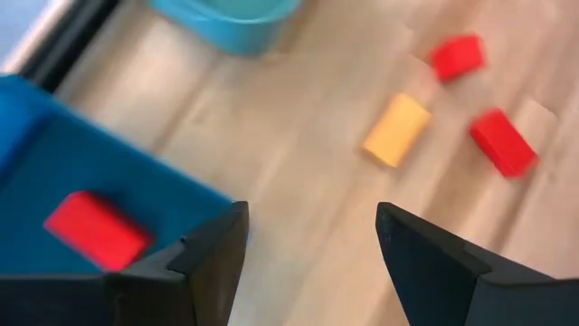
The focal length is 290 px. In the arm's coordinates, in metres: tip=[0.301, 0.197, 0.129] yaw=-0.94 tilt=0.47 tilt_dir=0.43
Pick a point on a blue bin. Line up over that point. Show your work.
Blue bin: at (54, 154)
Where the gripper would land: (287, 206)
Error right in the picture ~ -0.184 m
Error up in the picture ~ 0.041 m
Picture right, in the arm's axes = (cos(yaw), sin(yaw)) = (cos(-0.94), sin(-0.94)) = (0.590, -0.808)
Picture up, in the arm's axes = (-sin(yaw), cos(yaw)) = (0.808, 0.590)
Move = error right * picture right + error up * picture up = -0.184 * (0.590, -0.808) + 0.041 * (0.808, 0.590) = (-0.075, 0.173) m
New position = tip + move = (0.301, 0.197) + (-0.075, 0.173) = (0.226, 0.370) m
Length of the move = sqrt((-0.075)**2 + 0.173**2) = 0.189 m
Lined up before moving (within 0.02 m)? 0.189 >= 0.02, so no
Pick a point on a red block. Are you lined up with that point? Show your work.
Red block: at (96, 230)
Where the gripper would land: (287, 206)
Error right in the picture ~ -0.134 m
Error up in the picture ~ -0.015 m
Picture right, in the arm's axes = (cos(yaw), sin(yaw)) = (cos(-0.94), sin(-0.94)) = (0.590, -0.808)
Picture up, in the arm's axes = (-sin(yaw), cos(yaw)) = (0.808, 0.590)
Move = error right * picture right + error up * picture up = -0.134 * (0.590, -0.808) + (-0.015) * (0.808, 0.590) = (-0.091, 0.099) m
New position = tip + move = (0.301, 0.197) + (-0.091, 0.099) = (0.210, 0.296) m
Length of the move = sqrt((-0.091)**2 + 0.099**2) = 0.134 m
Lined up (within 0.02 m)? 0.134 >= 0.02, so no
